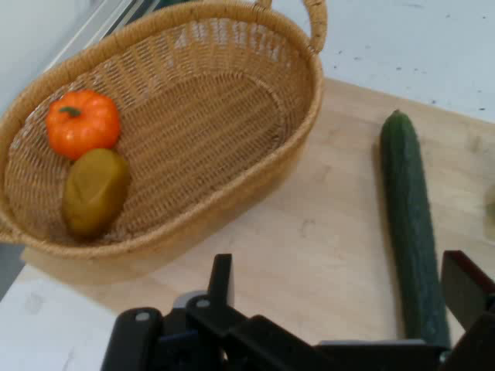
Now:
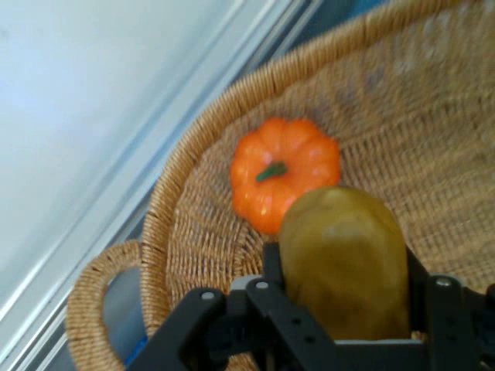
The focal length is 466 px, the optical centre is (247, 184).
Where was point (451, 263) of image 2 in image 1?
[188, 157]
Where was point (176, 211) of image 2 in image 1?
[9, 153]
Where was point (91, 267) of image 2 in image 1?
out of view
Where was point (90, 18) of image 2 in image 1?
out of view
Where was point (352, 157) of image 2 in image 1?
[129, 118]
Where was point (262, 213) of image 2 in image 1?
[68, 141]
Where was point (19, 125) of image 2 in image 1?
out of view
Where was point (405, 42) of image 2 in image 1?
[144, 47]
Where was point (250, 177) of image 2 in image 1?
[58, 121]
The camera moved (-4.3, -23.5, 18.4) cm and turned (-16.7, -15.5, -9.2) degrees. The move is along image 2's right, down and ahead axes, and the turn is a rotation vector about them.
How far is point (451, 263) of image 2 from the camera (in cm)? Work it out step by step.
Match in image 1: (188, 157)
Lens distortion: small
With the camera's turn undone = (188, 157) rotated by (16.7, 15.5, 9.2) degrees = (333, 14)
Parallax in y = 14 − 263 = -249 px
Pixels from centre = 14 − 184 = -170 px
Depth = (focal length × move down − pixels from centre × move ahead) ÷ parallax = (466 × (-23.5) − (-170) × 18.4) ÷ (-249) = (-10951 − (-3128)) ÷ (-249) = -7823 ÷ (-249) = 31.4 cm
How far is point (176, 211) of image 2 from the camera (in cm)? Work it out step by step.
Match in image 1: (9, 153)
Lens distortion: small
With the camera's turn undone = (9, 153) rotated by (16.7, 15.5, 9.2) degrees = (159, -9)
Parallax in y = -9 − 211 = -220 px
Pixels from centre = -9 − 184 = -193 px
Depth = (focal length × move down − pixels from centre × move ahead) ÷ parallax = (466 × (-23.5) − (-193) × 18.4) ÷ (-220) = (-10951 − (-3551.2)) ÷ (-220) = -7399.8 ÷ (-220) = 33.6 cm
